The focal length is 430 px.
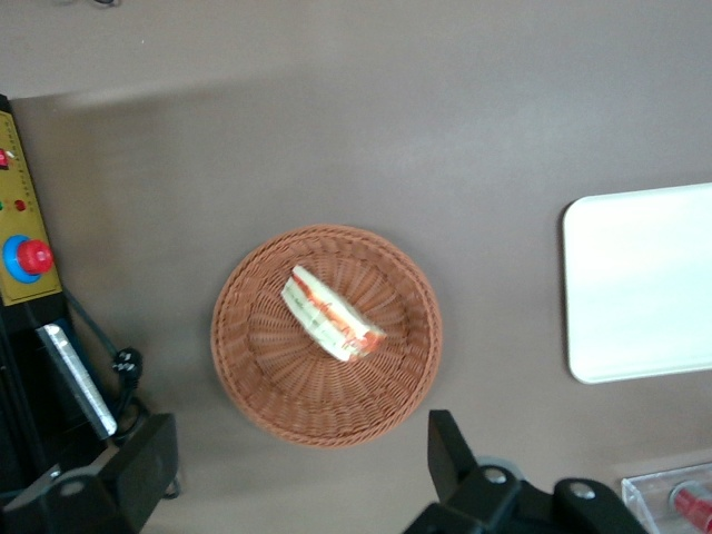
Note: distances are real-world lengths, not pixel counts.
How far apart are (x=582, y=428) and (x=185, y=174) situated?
67.6cm

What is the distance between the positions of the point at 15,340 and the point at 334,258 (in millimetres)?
380

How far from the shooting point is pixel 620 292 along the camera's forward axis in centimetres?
61.0

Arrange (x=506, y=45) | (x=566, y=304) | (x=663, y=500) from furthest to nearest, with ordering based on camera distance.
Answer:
(x=663, y=500)
(x=566, y=304)
(x=506, y=45)

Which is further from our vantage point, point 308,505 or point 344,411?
point 308,505

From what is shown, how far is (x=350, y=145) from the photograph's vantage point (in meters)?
0.577

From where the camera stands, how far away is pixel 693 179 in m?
0.595

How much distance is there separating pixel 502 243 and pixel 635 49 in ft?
1.013

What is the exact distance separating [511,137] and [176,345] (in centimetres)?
54.4

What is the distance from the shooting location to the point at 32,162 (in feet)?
1.866

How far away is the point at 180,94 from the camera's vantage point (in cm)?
56.3

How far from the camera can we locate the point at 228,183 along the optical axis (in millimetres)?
579

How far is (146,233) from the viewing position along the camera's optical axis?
58.4cm

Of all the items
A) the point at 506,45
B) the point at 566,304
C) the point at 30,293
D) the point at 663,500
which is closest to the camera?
the point at 30,293

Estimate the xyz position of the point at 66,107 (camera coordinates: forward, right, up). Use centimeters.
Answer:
(56.2, -38.4, 21.7)

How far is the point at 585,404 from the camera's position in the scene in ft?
2.079

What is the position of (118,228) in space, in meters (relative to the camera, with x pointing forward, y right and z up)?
(0.583, -0.327, 0.060)

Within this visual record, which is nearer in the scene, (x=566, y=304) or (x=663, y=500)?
(x=566, y=304)

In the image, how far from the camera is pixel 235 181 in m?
0.579

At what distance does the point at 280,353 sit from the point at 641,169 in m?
0.559

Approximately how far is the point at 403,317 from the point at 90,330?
1.427 feet

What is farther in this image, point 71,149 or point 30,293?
point 71,149

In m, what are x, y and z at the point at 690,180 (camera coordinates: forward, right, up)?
(0.596, 0.460, 0.128)
